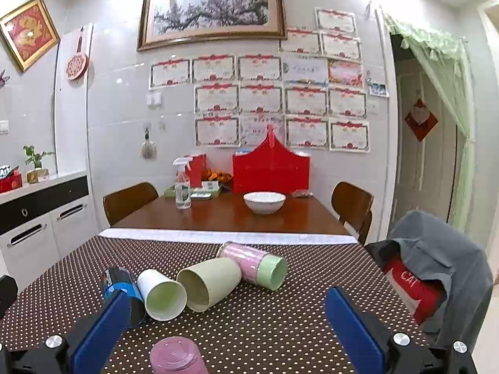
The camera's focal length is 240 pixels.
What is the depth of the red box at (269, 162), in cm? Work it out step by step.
Actual size ≈ 41.2 cm
Edge pixels: (233, 162), (309, 163)
Size in pixels = √((309 − 233)² + (163 − 162)²) = 76 px
Depth = focal length × actual size / size in pixels = 240 × 41.2 / 76 = 130.1 cm
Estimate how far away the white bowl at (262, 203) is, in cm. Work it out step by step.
Actual size ≈ 14.4 cm
Edge pixels: (246, 203), (283, 203)
Size in pixels = 283 − 246 = 37 px
Depth = focal length × actual size / size in pixels = 240 × 14.4 / 37 = 93.4 cm
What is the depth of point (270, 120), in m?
1.354
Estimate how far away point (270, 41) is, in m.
1.181
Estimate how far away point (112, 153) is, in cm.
153.8
